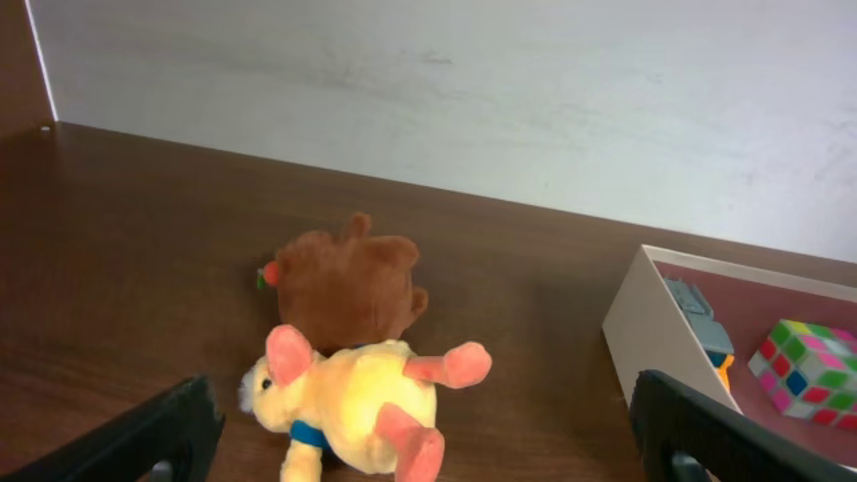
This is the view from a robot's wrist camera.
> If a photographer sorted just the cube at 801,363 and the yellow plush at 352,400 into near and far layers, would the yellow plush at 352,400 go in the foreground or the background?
the foreground
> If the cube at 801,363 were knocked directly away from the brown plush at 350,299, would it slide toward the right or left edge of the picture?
right
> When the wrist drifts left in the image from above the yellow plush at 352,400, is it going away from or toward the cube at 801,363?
away from
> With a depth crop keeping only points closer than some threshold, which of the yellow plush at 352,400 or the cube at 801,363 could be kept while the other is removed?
the yellow plush
